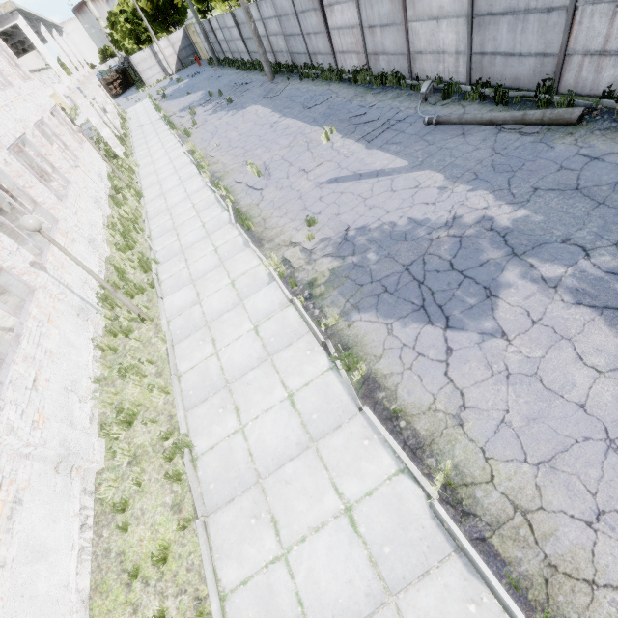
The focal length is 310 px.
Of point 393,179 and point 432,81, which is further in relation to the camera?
point 432,81

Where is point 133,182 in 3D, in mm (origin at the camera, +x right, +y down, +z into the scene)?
(-9837, -7073, 17344)

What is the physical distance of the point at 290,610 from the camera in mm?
3752

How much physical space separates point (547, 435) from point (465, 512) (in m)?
1.44

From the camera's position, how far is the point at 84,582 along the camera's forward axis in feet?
15.4

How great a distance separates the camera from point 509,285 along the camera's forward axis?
17.9ft

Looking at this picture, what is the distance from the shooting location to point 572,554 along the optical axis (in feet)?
10.7

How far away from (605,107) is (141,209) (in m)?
16.1

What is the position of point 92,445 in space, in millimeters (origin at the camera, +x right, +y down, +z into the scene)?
(-4234, 2669, 6035)

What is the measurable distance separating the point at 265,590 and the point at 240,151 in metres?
15.6

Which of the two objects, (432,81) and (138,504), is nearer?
(138,504)

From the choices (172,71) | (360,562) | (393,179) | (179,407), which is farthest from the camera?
(172,71)

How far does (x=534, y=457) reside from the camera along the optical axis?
387cm

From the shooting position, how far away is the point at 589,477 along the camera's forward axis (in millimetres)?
3586

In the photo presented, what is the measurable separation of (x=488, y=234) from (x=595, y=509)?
4.80 meters

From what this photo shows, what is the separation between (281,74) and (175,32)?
34.9 metres

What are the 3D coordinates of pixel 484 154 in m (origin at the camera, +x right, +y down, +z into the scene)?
(4.58, -4.05, 8.07)

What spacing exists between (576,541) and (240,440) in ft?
14.9

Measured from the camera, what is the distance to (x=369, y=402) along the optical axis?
502cm

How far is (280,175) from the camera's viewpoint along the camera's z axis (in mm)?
11469

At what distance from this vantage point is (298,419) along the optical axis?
525 centimetres

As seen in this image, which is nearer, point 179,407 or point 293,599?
point 293,599

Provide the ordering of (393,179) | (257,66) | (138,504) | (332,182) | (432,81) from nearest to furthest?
(138,504) → (393,179) → (332,182) → (432,81) → (257,66)
